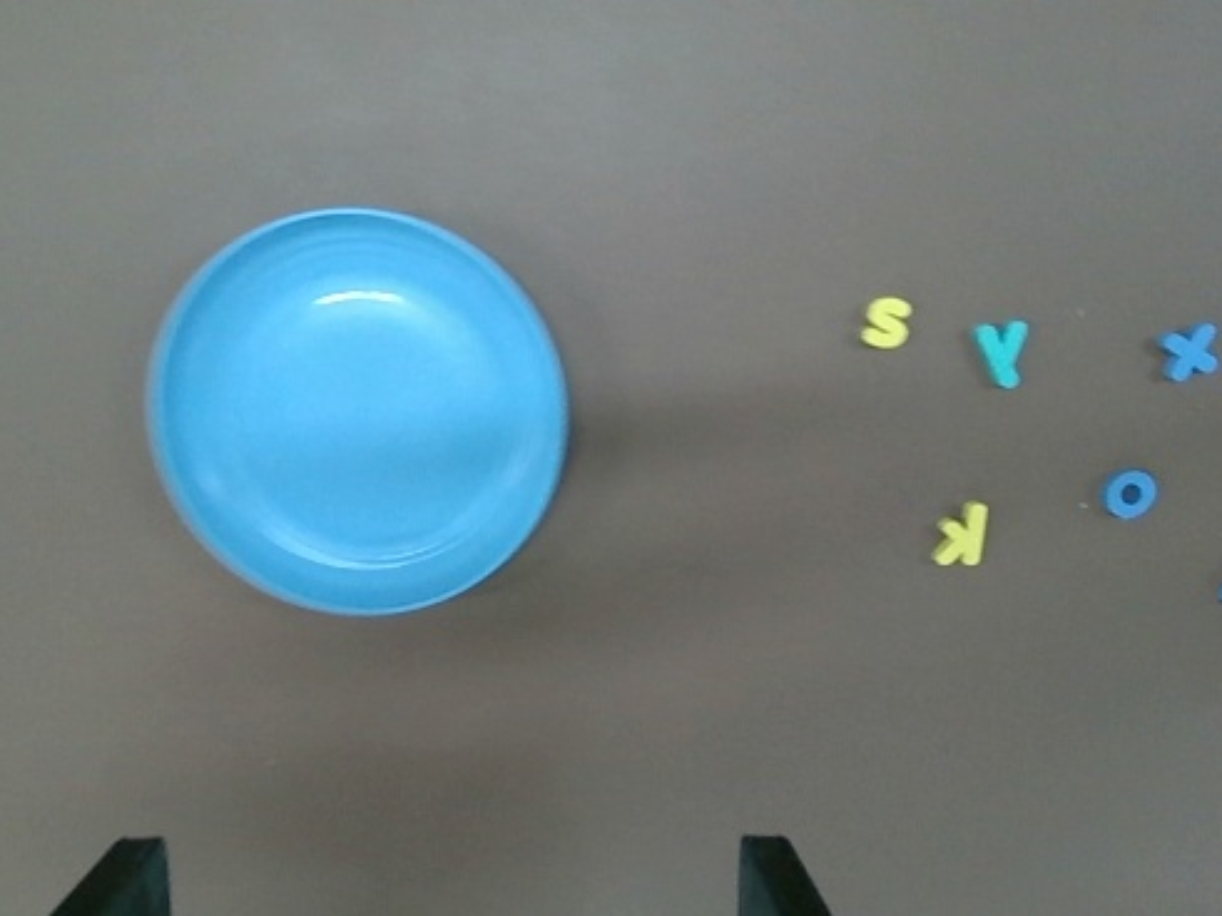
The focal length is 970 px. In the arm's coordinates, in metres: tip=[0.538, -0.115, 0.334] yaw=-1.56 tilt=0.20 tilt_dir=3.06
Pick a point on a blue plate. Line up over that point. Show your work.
Blue plate: at (357, 397)
Where the gripper would land: (507, 435)
Offset right in the image ≈ -0.075 m
Offset up in the image ≈ 0.019 m
Image right, in the arm's axes = (cos(yaw), sin(yaw)) = (cos(-1.56), sin(-1.56)) = (0.011, -1.000)
Image up, in the arm's axes = (-sin(yaw), cos(yaw)) = (1.000, 0.011)
Move = offset right × image right + offset up × image up = -0.075 × (0.011, -1.000) + 0.019 × (1.000, 0.011) = (0.018, 0.075) m
New position = tip + move = (0.538, -0.115) + (0.018, 0.075) = (0.556, -0.040) m
Distance to move = √(0.018² + 0.075²) = 0.077 m
Lined up already (within 0.02 m)? 0.077 ≥ 0.02, so no
